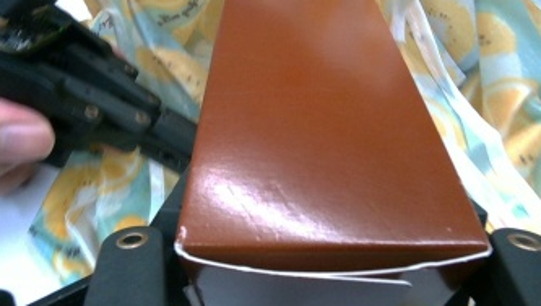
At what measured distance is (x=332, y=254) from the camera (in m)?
0.062

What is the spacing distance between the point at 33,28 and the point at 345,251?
0.149 m

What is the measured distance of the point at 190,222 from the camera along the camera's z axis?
0.064 meters

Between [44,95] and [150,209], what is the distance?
0.236 feet

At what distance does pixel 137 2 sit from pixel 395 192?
0.546 ft

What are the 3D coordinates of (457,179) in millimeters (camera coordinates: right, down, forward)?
(38, 6, 72)

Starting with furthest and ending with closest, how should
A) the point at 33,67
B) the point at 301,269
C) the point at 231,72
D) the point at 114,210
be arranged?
the point at 114,210 > the point at 33,67 > the point at 231,72 > the point at 301,269

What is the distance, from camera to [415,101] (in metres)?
0.088

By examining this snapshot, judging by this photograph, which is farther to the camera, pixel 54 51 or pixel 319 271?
pixel 54 51

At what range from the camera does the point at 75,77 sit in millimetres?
159

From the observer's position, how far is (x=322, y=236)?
63 millimetres

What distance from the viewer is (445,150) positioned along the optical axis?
0.253 feet

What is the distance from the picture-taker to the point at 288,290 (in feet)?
0.218

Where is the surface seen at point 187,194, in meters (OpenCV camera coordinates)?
(-0.016, 0.008, 0.068)

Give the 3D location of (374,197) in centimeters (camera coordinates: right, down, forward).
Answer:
(2.0, 0.9, 6.8)

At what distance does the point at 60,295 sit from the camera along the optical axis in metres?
0.070

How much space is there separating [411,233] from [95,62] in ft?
0.508

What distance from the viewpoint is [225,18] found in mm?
117

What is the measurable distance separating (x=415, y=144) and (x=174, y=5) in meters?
0.157

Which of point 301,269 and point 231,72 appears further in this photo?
point 231,72

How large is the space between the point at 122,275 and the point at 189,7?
0.166 metres

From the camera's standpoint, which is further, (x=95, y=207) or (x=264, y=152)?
(x=95, y=207)

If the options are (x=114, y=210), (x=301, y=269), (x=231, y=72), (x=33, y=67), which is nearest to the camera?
(x=301, y=269)
